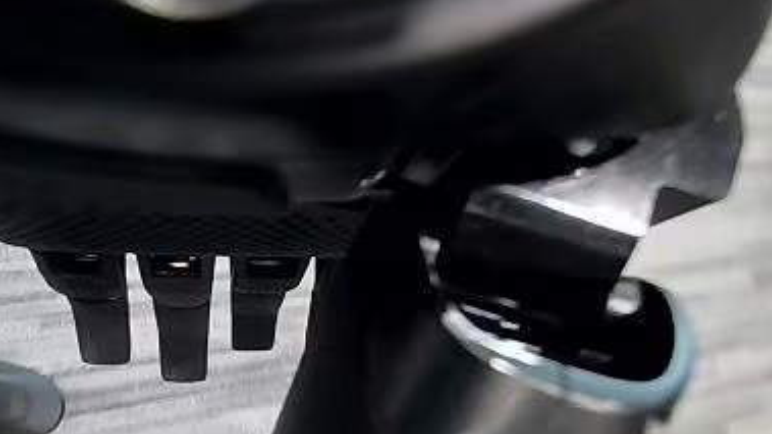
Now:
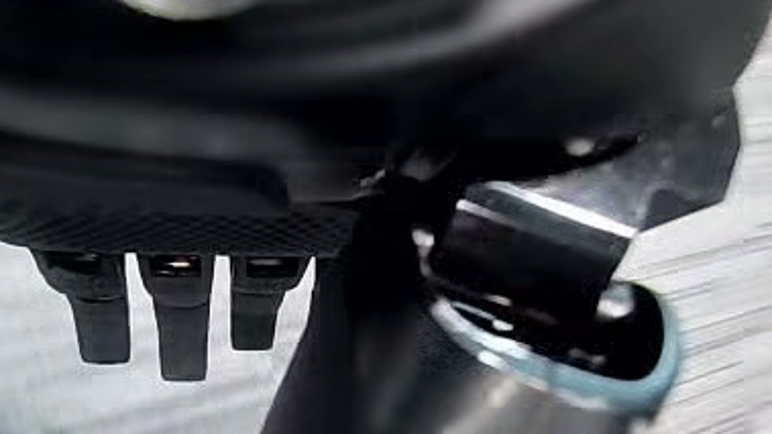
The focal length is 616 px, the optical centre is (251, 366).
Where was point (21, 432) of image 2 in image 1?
[31, 364]
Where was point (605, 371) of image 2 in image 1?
on the gripper
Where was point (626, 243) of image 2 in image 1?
on the gripper
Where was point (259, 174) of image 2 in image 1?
on the gripper
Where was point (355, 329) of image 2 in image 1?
on the gripper
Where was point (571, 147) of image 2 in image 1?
on the gripper
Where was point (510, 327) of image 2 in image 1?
on the gripper
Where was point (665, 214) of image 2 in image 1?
on the gripper
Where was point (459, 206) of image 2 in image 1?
on the gripper
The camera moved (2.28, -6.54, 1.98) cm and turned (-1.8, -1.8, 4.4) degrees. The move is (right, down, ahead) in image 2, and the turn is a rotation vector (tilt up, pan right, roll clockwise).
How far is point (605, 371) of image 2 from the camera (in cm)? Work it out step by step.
In image 1: it moves with the camera, so can't triangulate
Depth by eye ≈ 5.8 cm
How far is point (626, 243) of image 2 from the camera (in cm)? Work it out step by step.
In image 1: it moves with the camera, so can't triangulate
Depth by eye ≈ 5.6 cm
